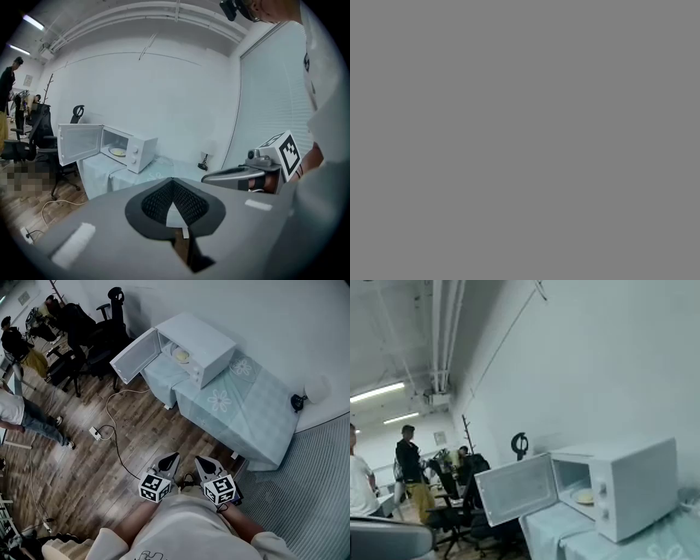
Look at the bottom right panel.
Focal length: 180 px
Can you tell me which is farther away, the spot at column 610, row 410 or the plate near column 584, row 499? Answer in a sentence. The spot at column 610, row 410, it's more distant.
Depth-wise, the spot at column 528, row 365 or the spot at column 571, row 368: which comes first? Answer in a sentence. That's the spot at column 571, row 368.
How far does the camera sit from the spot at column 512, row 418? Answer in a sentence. That's 2.10 m.
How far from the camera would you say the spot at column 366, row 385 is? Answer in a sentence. The spot at column 366, row 385 sits about 3.43 m away.
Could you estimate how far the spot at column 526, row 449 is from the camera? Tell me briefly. About 1.53 m.
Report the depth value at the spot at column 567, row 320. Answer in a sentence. The depth is 1.17 m.
